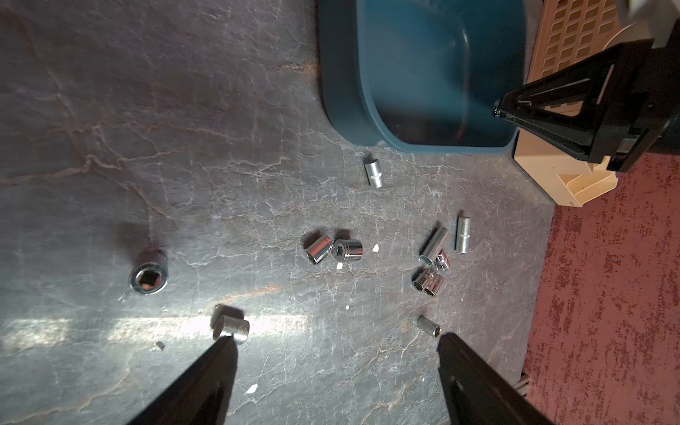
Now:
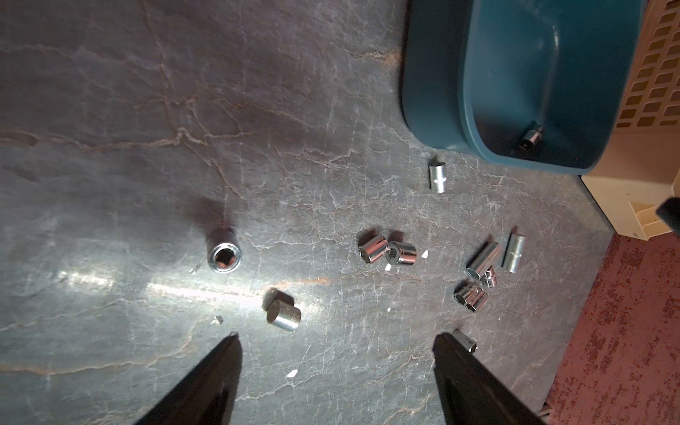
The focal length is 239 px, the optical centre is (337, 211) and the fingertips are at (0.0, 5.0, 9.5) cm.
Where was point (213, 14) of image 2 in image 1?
[111, 41]
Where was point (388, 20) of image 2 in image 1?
[300, 34]
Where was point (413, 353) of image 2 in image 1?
[380, 346]
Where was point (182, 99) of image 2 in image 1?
[87, 126]
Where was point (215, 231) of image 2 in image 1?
[142, 255]
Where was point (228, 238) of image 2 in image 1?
[156, 260]
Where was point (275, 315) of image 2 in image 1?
[220, 331]
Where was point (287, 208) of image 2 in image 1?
[221, 221]
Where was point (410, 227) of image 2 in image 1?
[356, 224]
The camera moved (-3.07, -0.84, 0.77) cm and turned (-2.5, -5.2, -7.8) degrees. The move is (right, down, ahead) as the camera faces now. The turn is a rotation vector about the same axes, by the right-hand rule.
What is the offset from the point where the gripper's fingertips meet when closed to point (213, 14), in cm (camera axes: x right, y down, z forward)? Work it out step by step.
Same point in image 1: (111, 41)
Lens distortion: small
With the camera's turn undone = (111, 41) rotated by (2.5, 5.2, 7.8) degrees = (166, 11)
Shift in x = 166 - 213 = -47 px
Pixels from centre = 166 - 337 = -171 px
Depth = (focal length * move right - pixels from centre * move ahead) / shift = (239 * (-3.07) - (-171) * 0.77) / (-47) = (-733.73 - (-131.67)) / (-47) = -602.06 / (-47) = 12.8 cm
Right of the camera ~ -6.6 cm
Down from the camera ~ -9.9 cm
Offset = (right, down, depth) - fingertips = (-6.6, -9.9, 12.8) - (0.0, 5.0, 9.5) = (-6.6, -14.9, 3.3) cm
If I closed now, would that point be between the fingertips? no
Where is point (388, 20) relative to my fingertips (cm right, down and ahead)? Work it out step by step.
Same point in image 1: (300, 34)
Lens distortion: small
With the camera's turn undone = (300, 34) rotated by (2.5, 5.2, 7.8) degrees = (347, 16)
Shift in x = 347 - 388 = -41 px
Pixels from centre = 347 - 337 = 10 px
Depth = (focal length * move right - pixels from centre * move ahead) / shift = (239 * (-3.07) - 10 * 0.77) / (-41) = (-733.73 - 7.7) / (-41) = -741.43 / (-41) = 18.1 cm
Right of the camera ~ 3.9 cm
Down from the camera ~ -13.5 cm
Offset = (right, down, depth) - fingertips = (3.9, -13.5, 18.1) - (0.0, 5.0, 9.5) = (3.9, -18.5, 8.6) cm
If I closed now, would that point be between the fingertips? no
